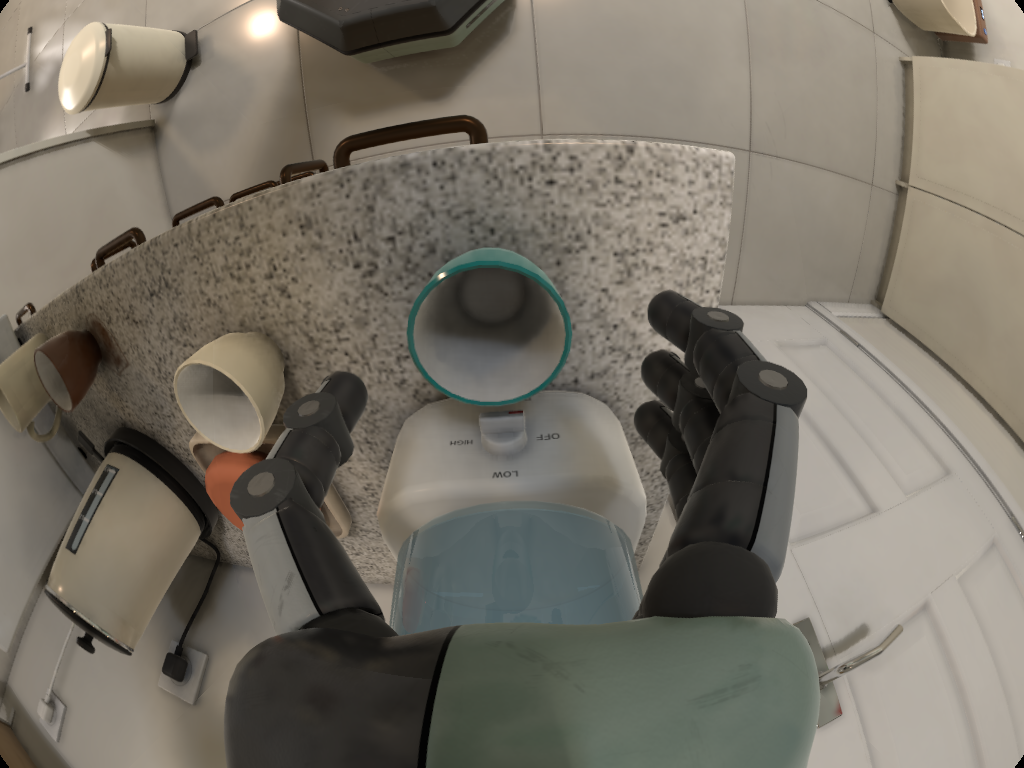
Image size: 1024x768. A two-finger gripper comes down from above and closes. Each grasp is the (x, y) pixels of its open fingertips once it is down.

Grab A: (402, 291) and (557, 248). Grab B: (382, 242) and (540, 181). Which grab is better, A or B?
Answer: A

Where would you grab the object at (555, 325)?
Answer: [[413, 289], [569, 297]]

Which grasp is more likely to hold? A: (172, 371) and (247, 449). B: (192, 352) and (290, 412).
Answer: B

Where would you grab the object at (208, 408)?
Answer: [[194, 335], [286, 426]]

